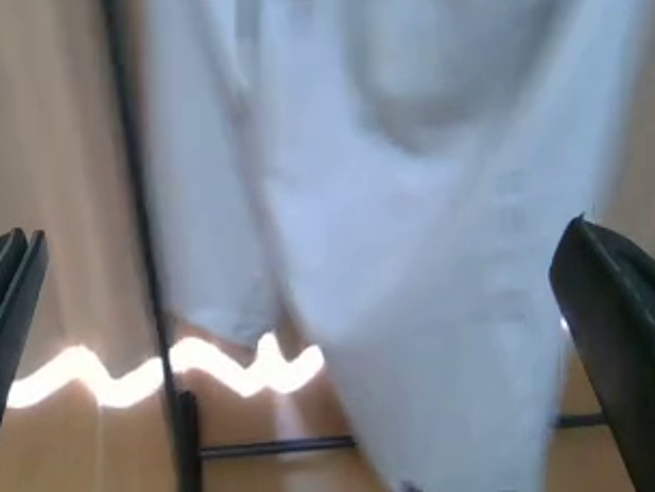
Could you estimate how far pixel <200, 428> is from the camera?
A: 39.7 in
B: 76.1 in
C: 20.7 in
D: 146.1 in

A

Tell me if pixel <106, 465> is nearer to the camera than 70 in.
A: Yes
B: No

A

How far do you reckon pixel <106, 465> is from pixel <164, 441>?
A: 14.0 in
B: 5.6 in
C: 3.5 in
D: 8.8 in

C

